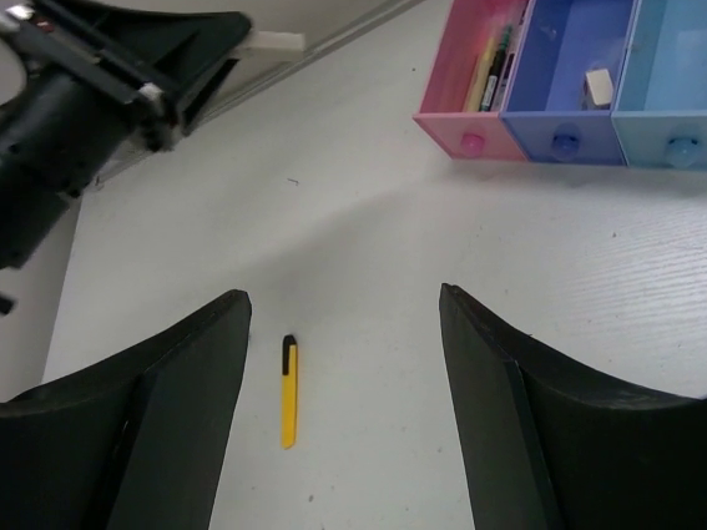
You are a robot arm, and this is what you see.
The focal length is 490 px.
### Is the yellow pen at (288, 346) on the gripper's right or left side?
Left

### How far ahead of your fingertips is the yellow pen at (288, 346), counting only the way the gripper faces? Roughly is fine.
Approximately 0.14 metres

